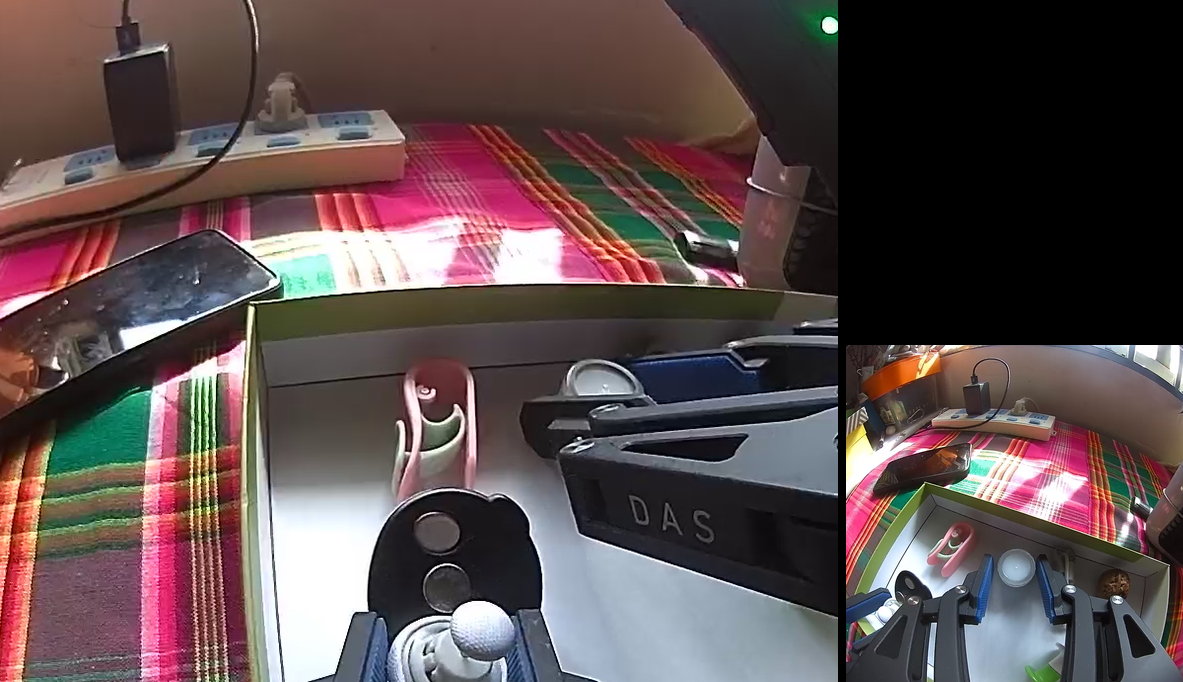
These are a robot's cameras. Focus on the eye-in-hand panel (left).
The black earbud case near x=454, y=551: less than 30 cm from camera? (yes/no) Yes.
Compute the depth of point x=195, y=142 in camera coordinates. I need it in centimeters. 34.7 cm.
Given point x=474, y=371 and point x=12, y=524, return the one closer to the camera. Point x=12, y=524.
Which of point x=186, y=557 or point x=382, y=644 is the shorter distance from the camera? Point x=382, y=644.
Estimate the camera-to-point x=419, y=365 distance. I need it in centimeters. 18.7 cm.
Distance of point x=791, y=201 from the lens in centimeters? 24.6 cm.
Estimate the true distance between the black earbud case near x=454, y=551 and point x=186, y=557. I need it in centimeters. 7.6 cm.
